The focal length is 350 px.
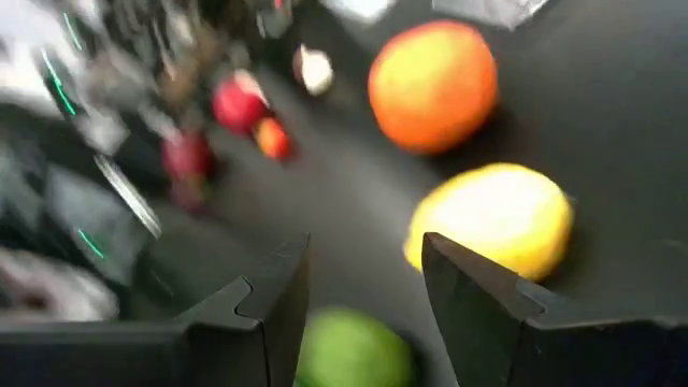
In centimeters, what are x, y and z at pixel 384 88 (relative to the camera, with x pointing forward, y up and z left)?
(20.1, 5.9, -2.4)

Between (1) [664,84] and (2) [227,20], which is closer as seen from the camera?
(1) [664,84]

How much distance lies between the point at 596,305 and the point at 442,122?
0.366 ft

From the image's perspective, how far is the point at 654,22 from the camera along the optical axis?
0.169m

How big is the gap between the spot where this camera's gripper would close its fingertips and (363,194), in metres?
0.156

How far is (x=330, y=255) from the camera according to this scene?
0.849ft

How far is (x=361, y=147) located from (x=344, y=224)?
7.0 cm

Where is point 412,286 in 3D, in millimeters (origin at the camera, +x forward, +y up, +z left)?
(197, -53, -40)

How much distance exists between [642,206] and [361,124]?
211mm

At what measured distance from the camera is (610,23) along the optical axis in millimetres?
184

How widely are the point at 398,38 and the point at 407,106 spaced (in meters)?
0.173

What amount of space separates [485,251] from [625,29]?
5.70 inches

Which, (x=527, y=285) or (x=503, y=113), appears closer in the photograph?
(x=527, y=285)

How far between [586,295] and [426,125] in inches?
4.36

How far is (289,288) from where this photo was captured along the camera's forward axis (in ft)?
0.242

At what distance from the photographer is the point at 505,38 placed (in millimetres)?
234

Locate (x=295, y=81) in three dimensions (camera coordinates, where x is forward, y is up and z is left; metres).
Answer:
(0.479, 0.152, 0.064)

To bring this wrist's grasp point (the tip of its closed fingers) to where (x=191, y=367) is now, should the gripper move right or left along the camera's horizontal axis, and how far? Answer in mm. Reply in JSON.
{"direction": "left", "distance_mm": 26}

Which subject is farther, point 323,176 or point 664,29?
point 323,176

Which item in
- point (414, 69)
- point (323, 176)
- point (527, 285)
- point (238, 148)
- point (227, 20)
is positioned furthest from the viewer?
point (227, 20)

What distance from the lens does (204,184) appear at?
542 millimetres

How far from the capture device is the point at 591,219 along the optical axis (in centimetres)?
14.9

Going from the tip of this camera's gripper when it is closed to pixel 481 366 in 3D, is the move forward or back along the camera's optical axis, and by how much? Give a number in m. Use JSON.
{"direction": "back", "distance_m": 0.035}

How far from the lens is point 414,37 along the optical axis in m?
0.197

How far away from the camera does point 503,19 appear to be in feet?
0.791

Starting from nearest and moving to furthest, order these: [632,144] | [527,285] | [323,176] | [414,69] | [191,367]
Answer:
[191,367]
[527,285]
[632,144]
[414,69]
[323,176]

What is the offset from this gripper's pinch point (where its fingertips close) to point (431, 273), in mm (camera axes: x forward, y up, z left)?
(-10, -5, -15)
